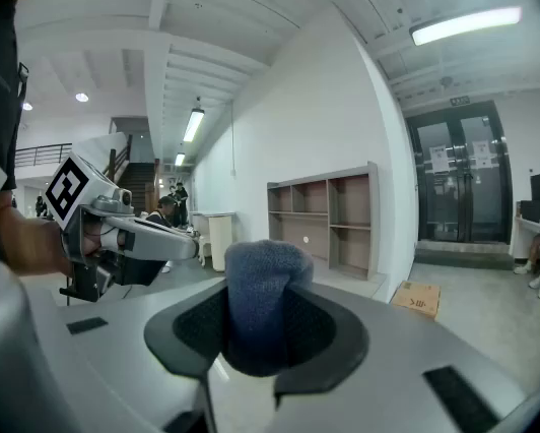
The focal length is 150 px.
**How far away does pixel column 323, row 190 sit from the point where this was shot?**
Around 105.2 centimetres.

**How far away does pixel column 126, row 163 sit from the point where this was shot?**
Around 370.3 centimetres.

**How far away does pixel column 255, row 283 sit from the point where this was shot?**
Around 7.8 centimetres.

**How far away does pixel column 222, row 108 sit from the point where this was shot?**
Around 229.8 centimetres.

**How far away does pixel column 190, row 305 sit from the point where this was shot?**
Around 6.4 centimetres.

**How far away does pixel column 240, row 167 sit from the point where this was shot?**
Around 203.9 centimetres.

